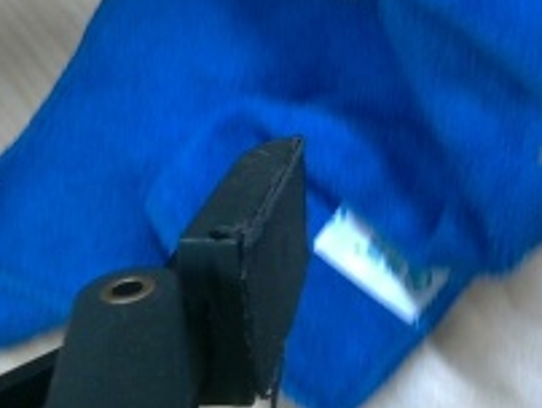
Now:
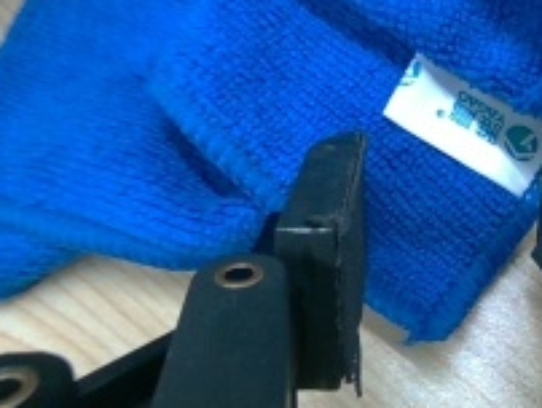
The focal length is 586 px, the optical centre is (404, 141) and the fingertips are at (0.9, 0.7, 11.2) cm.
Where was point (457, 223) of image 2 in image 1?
[359, 338]
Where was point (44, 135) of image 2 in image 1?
[57, 222]
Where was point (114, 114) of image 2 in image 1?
[113, 213]
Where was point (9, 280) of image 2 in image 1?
[14, 331]
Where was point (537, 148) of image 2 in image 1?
[429, 289]
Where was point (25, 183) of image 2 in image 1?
[36, 259]
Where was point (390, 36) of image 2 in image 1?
[326, 186]
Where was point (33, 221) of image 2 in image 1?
[39, 291]
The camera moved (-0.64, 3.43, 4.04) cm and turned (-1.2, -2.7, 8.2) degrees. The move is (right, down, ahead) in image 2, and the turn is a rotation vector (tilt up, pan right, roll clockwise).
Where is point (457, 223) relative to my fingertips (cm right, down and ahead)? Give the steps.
Same point in image 1: (359, 338)
Lens distortion: small
Corrected for the turn = (359, 338) rotated by (1.2, 2.7, -8.2) degrees = (414, 327)
Shift in y = 327 - 223 = 104 px
Pixels from centre = 327 - 141 = 186 px
Depth = (focal length * move down - pixels from centre * move ahead) / shift = (586 * 3.43 - 186 * 4.04) / 104 = (2009.98 - 751.44) / 104 = 1258.54 / 104 = 12.1 cm
Right of the camera = (x - centre x) * depth / focal length = (457 - 404) * 12.1 / 586 = 1.1 cm
Down from the camera = (y - centre y) * depth / focal length = (223 - 141) * 12.1 / 586 = 1.7 cm
From the fingertips = (right, down, depth) - fingertips = (1.1, 1.7, 12.1) - (0.9, 0.7, 11.2) = (0.2, 1.0, 0.9) cm
Between the fingers? maybe
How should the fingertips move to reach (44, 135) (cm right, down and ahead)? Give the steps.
Same point in image 1: (57, 222)
Lens distortion: small
Corrected for the turn = (57, 222) rotated by (1.2, 2.7, -8.2) degrees = (108, 253)
Shift in y = 253 - 135 = 118 px
Pixels from centre = 253 - 141 = 112 px
Depth = (focal length * move down - pixels from centre * move ahead) / shift = (586 * 3.43 - 112 * 4.04) / 118 = (2009.98 - 452.48) / 118 = 1557.5 / 118 = 13.2 cm
Right of the camera = (x - centre x) * depth / focal length = (44 - 404) * 13.2 / 586 = -8.1 cm
Down from the camera = (y - centre y) * depth / focal length = (135 - 141) * 13.2 / 586 = -0.1 cm
From the fingertips = (right, down, depth) - fingertips = (-8.1, -0.1, 13.2) - (0.9, 0.7, 11.2) = (-9.0, -0.8, 2.0) cm
Between the fingers? no
